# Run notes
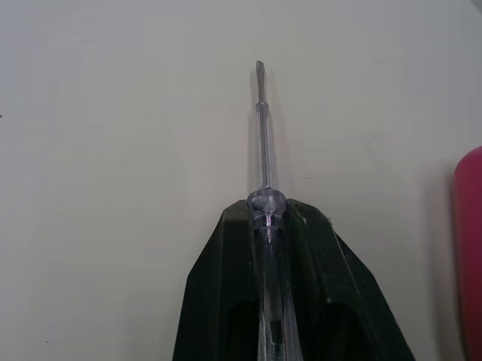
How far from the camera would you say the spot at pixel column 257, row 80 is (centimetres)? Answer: 12.4 cm
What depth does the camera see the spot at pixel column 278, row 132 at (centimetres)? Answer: 11.4 cm
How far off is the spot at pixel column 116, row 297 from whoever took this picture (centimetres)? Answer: 9.0 cm
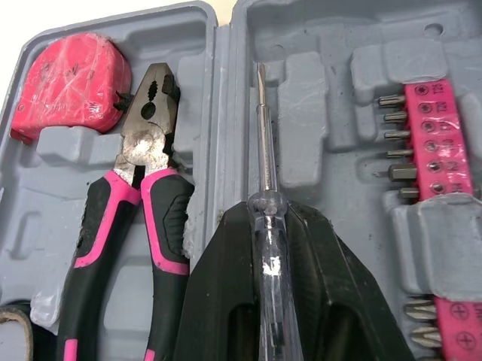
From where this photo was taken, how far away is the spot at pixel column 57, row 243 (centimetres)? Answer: 12.8 cm
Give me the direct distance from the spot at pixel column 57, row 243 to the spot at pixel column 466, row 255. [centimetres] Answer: 15.4 cm
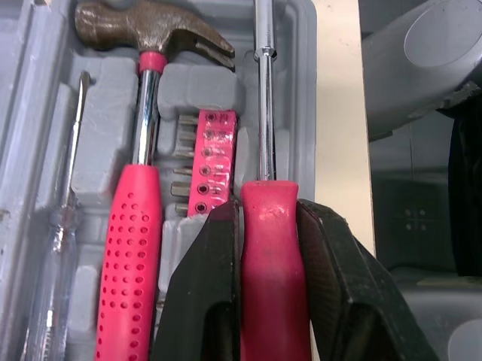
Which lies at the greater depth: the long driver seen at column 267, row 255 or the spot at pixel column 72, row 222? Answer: the spot at pixel column 72, row 222
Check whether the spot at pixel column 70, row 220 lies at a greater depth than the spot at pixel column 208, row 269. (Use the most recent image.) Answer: yes
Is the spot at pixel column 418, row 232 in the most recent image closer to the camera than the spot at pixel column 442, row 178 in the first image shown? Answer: no
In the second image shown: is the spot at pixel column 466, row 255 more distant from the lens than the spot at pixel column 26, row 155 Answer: no
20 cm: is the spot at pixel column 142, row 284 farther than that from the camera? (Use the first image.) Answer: no
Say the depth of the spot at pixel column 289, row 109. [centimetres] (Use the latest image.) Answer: 12.7 cm
